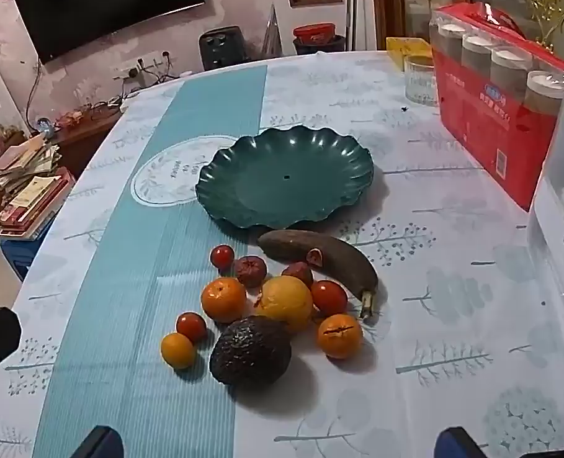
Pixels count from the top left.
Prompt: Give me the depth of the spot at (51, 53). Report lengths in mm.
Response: 1892 mm

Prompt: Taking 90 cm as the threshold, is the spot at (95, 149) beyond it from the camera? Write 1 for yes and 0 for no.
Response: 1

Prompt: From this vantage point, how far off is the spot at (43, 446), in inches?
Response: 11.4 in

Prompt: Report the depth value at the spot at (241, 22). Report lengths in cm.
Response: 199.2 cm

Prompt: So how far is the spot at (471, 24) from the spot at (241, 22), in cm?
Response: 187.4 cm

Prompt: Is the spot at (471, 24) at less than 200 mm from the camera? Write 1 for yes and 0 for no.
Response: 0

